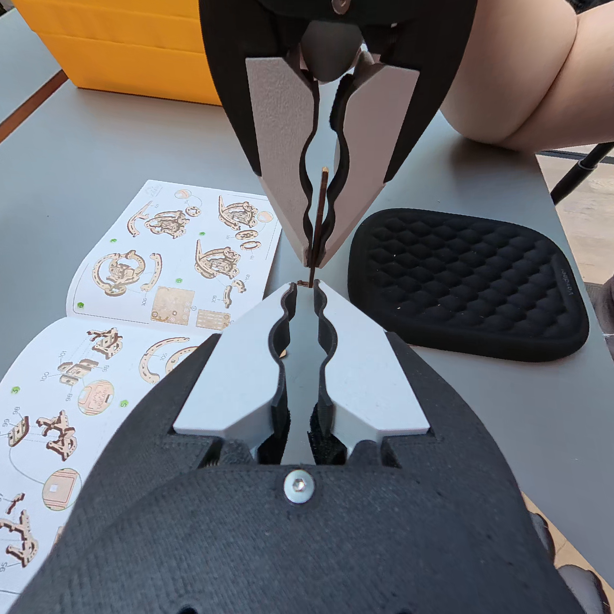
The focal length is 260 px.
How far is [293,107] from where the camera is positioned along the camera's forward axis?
10.2cm

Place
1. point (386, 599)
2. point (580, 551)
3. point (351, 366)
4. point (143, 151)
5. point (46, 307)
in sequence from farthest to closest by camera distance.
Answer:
point (143, 151) → point (46, 307) → point (580, 551) → point (351, 366) → point (386, 599)

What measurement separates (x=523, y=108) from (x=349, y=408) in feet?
1.146

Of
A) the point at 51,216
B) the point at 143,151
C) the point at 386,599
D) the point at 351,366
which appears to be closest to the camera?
the point at 386,599

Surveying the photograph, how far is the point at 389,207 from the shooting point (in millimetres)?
257

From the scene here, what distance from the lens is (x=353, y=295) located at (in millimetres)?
203

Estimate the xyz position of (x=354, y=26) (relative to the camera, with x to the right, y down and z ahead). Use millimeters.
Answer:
(18, -109, 100)

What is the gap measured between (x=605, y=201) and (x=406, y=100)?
6.697 ft

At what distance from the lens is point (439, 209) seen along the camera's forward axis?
25.8 cm

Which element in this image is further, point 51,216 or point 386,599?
point 51,216

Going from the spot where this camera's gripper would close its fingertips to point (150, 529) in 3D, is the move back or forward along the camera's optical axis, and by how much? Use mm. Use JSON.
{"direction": "back", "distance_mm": 108}

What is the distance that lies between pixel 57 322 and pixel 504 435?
31.8cm

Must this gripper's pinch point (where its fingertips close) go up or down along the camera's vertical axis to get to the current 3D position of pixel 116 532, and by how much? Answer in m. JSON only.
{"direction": "down", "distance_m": 0.053}

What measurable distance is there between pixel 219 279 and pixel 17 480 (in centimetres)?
15.8

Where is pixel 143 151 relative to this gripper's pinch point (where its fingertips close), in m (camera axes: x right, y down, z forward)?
(-0.172, -0.150, 0.120)

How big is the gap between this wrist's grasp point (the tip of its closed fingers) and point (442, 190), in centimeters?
21.5

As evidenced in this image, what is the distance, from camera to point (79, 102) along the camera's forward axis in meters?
0.303

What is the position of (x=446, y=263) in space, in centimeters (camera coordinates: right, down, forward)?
(11.4, -3.6, 21.1)

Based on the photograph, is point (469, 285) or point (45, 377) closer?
point (45, 377)

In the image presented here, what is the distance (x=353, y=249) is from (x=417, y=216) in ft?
0.218

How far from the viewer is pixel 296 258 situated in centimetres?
22.4

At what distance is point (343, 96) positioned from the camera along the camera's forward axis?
0.332 feet

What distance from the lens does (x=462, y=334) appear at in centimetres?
18.3

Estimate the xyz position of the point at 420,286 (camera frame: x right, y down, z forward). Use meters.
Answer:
(0.088, -0.016, 0.200)

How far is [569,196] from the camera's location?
1.363 meters

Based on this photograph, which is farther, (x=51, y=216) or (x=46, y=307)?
(x=51, y=216)

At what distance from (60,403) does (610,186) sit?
2315mm
